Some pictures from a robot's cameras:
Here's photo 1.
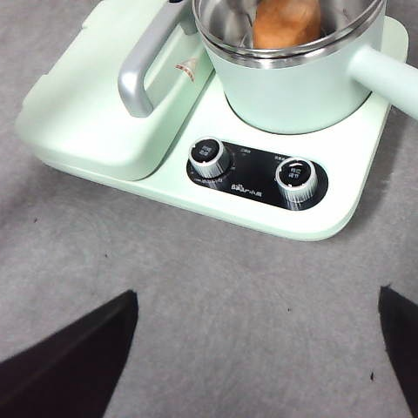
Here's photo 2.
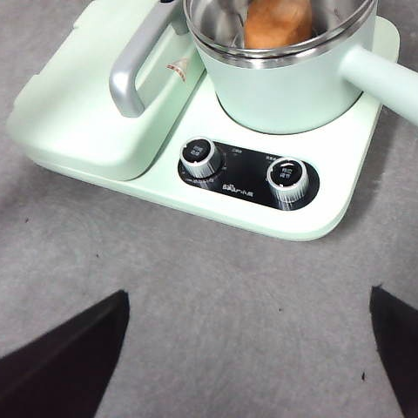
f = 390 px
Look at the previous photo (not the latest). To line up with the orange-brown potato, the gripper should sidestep right.
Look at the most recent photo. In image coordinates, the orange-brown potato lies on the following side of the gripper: right.
